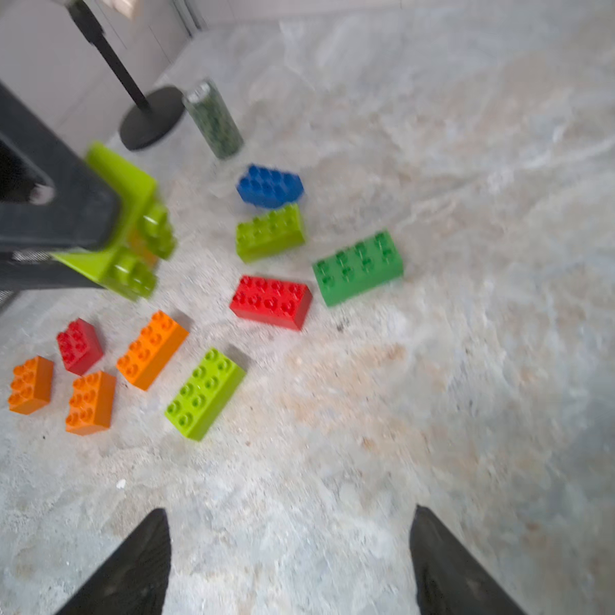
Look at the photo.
Tell me how to nudge the arm so it's aiming right at the lime brick at pixel (x=267, y=236). Roughly is fine. Reply in plain English.
Needs 2 cm left and 1 cm up to point at the lime brick at pixel (x=267, y=236).
left or right for the orange brick at pixel (x=141, y=364)
Tell me briefly.
Confirmed: left.
How much farther forward along the gripper's pointing direction is the lime brick at pixel (x=267, y=236) than the fingertips? Roughly is fine. Tell me briefly.
Looks like 27 cm.
